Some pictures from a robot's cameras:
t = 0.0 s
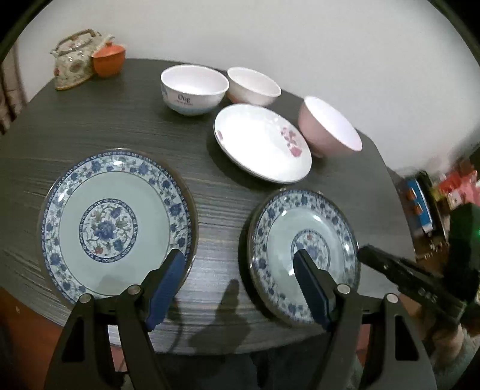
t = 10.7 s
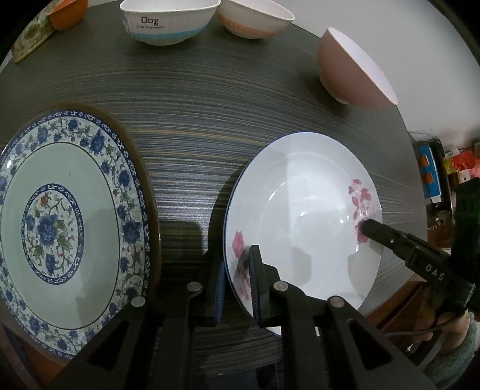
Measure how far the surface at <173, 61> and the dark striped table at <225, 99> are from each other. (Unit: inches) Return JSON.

{"answer_in": 3.0}

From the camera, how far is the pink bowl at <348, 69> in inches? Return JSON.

{"answer_in": 5.3}

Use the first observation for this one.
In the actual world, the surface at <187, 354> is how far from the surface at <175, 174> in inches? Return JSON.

{"answer_in": 8.0}

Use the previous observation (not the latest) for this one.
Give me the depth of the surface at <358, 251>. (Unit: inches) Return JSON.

{"answer_in": 6.6}

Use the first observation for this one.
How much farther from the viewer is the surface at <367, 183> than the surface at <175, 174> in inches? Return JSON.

{"answer_in": 8.3}

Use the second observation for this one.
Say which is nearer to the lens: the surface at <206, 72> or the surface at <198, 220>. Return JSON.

{"answer": "surface at <198, 220>"}

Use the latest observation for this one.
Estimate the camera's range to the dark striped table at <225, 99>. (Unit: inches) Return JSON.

{"answer_in": 6.0}

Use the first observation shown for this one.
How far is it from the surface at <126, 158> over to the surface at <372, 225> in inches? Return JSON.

{"answer_in": 19.0}

